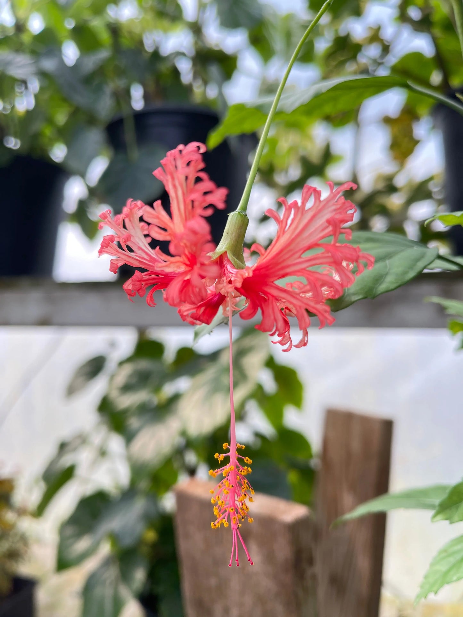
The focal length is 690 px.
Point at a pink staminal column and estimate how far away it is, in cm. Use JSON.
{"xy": [233, 479], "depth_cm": 19.8}
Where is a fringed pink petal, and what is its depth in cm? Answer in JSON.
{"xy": [302, 264], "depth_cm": 18.2}
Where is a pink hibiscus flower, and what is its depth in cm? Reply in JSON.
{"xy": [232, 281], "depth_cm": 19.2}
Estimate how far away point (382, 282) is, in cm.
21.0
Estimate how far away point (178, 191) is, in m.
0.185
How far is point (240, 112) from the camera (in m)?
0.260
